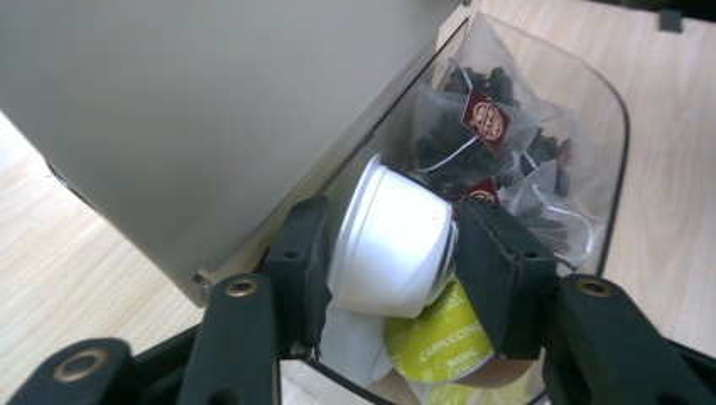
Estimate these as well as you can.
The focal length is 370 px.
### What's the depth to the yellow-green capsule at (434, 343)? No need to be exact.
10 cm

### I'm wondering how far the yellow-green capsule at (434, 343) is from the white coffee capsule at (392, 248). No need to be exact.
3 cm

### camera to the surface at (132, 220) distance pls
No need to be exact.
6 cm

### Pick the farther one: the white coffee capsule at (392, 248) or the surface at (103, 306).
The surface at (103, 306)

